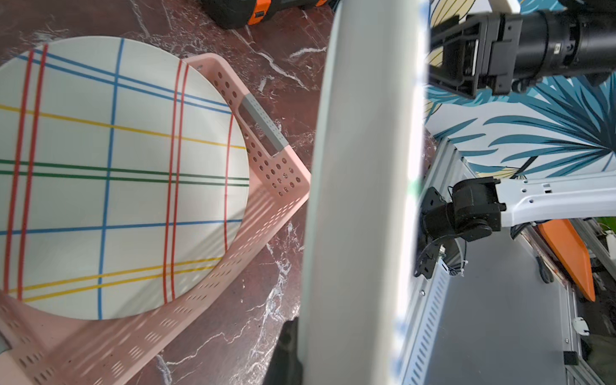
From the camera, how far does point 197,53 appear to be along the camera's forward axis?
0.434m

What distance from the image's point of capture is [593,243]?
41.37 inches

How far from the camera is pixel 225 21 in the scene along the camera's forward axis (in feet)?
1.501

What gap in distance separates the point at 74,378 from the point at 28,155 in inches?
7.13

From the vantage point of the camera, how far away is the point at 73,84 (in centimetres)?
24.7

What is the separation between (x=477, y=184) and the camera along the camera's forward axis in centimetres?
49.0

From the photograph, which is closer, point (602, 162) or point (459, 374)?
point (459, 374)

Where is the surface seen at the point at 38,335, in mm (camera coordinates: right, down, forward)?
(-230, 113, 253)

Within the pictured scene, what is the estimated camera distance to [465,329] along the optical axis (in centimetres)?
55.0

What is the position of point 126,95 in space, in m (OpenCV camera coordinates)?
(-0.181, -0.091, 0.278)

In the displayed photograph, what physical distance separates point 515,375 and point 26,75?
0.839 m

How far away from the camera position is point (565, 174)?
2.261ft

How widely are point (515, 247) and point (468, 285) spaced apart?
0.274 metres

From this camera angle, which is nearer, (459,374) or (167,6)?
(167,6)

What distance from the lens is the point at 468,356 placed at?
1.740ft

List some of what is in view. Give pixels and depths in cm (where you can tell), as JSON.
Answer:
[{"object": "plaid-lined plate", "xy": [97, 175], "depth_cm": 26.4}, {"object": "pale band", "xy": [365, 180]}]

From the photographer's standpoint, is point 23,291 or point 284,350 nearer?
point 284,350

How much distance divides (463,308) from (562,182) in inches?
10.81
